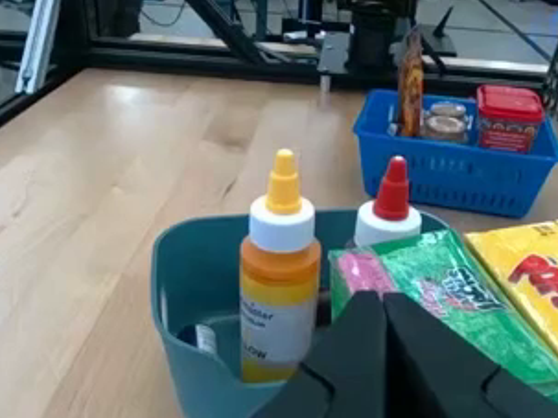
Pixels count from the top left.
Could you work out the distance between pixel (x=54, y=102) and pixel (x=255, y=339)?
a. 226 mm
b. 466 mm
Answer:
b.
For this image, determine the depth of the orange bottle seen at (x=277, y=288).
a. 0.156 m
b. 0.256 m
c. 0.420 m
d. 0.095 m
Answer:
b.
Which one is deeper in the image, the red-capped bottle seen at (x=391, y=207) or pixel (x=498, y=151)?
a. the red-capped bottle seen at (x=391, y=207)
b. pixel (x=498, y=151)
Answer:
b.
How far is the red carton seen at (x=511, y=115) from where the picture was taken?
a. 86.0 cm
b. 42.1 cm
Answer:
b.
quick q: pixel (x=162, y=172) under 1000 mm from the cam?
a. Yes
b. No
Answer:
a.
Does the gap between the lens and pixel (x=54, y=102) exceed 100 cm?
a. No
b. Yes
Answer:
a.
